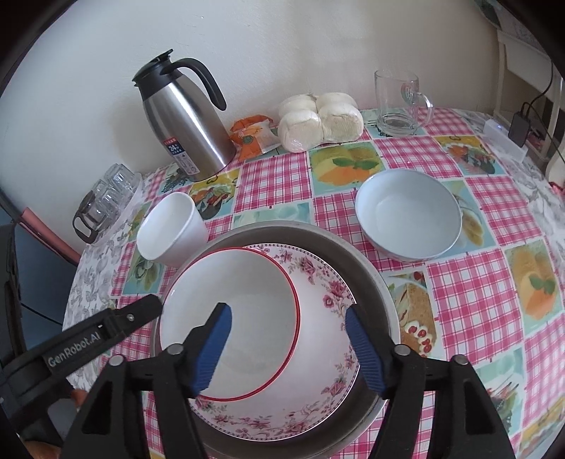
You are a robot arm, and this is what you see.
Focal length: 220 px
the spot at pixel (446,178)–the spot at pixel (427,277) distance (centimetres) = 16.7
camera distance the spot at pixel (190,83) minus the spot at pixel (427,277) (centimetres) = 8.1
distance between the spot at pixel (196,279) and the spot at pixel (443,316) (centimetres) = 24.5
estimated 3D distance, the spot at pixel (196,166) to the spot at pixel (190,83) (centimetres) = 17.3
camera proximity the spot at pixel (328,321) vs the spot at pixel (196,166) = spot at pixel (328,321)
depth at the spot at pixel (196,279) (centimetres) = 17.4
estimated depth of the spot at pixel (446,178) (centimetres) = 24.8
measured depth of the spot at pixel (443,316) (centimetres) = 17.5
